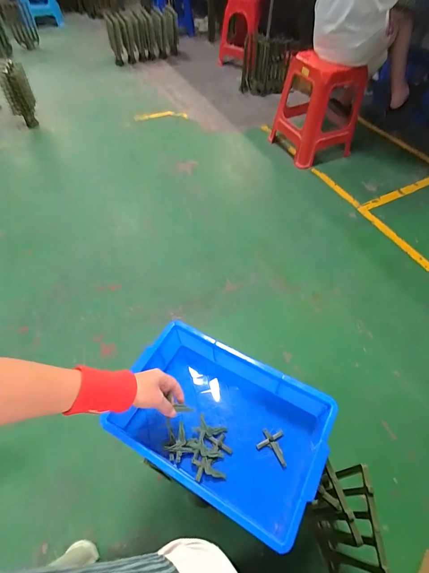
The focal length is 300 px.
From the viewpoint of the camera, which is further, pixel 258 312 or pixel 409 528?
pixel 258 312

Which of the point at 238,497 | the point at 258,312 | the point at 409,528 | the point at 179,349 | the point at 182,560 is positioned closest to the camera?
the point at 182,560

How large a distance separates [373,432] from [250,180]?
140.7 cm

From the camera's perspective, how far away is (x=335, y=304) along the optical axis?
4.006 feet

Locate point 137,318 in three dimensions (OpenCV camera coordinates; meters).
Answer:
(-0.299, 0.123, 1.185)

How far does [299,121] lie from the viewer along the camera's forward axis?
1884 millimetres

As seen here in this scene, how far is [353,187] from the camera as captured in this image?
166.5cm

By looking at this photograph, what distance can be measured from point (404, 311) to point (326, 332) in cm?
33.8

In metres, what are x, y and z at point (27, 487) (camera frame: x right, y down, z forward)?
(-0.522, 0.561, 0.851)

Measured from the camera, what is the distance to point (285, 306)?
1.204 m

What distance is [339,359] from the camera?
1116mm

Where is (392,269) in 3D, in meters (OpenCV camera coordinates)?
(0.788, -0.076, 1.348)

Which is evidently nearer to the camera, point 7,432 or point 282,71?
point 7,432

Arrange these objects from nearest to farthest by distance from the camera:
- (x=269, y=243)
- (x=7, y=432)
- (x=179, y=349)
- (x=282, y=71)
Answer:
1. (x=179, y=349)
2. (x=7, y=432)
3. (x=269, y=243)
4. (x=282, y=71)

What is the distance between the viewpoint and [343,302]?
48.38 inches

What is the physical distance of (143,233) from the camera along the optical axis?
5.252 ft

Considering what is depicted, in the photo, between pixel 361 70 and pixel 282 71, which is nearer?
pixel 361 70

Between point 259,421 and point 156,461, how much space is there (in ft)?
0.745

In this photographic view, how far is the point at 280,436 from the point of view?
59.7 cm

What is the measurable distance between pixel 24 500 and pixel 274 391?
2.533 ft

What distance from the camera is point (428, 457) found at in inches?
35.19

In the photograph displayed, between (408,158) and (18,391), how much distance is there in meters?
2.316

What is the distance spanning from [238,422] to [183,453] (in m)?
0.126
